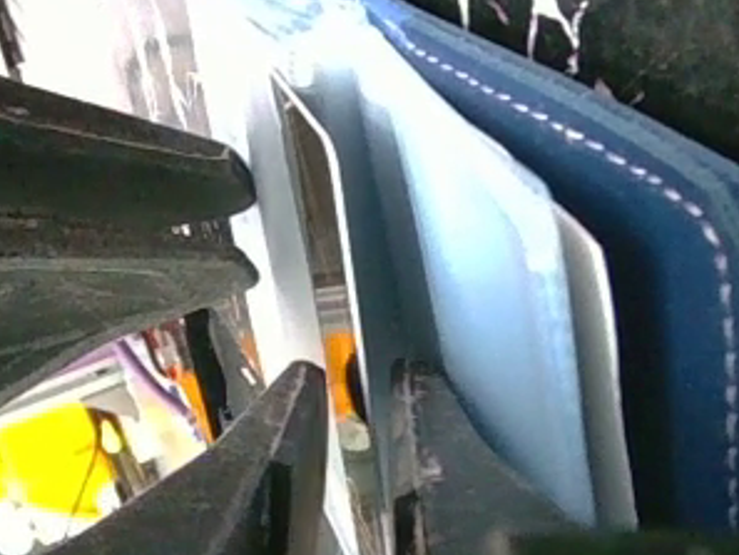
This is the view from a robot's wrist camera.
Which would the camera see as farther away: the spot at <608, 352> or the spot at <337, 314>?

the spot at <337, 314>

For the log: distance between the spot at <561, 307> and the spot at <419, 531>?

0.025 m

Could you estimate how far the spot at <100, 167> is from the camera?

0.169 m

Give me the depth of the spot at <608, 222>.

0.093 m

Please give distance of the spot at <100, 167> from the spot at <486, 337>.

0.079 m

Compute the depth of the spot at <561, 307> in camera coordinates.

0.098 m

I need to know which is nearer the camera, the spot at <419, 531> or the spot at <486, 337>.

the spot at <419, 531>

